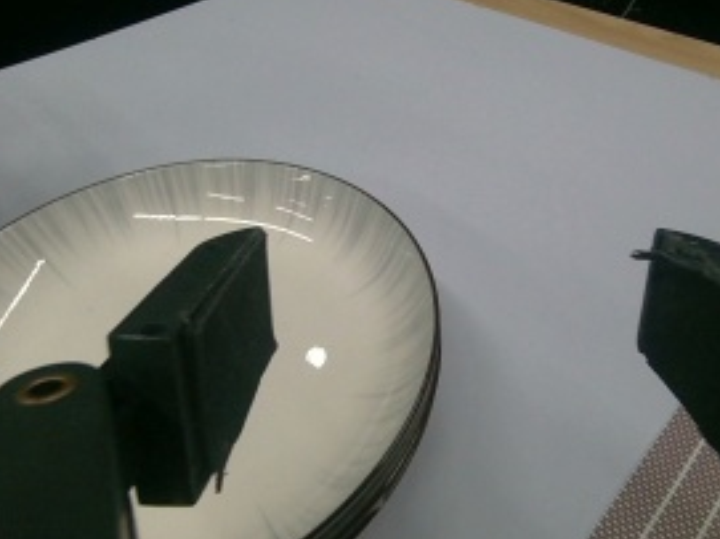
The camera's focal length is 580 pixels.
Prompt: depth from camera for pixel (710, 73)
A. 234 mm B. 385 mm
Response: B. 385 mm

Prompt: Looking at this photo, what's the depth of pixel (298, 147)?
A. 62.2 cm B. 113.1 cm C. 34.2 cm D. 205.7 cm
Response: C. 34.2 cm

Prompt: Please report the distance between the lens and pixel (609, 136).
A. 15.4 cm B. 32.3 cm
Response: B. 32.3 cm

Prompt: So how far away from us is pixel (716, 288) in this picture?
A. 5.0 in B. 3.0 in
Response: B. 3.0 in

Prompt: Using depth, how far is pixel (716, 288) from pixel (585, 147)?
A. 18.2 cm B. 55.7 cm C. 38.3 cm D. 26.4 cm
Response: D. 26.4 cm

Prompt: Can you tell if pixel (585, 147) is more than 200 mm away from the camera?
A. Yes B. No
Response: A. Yes

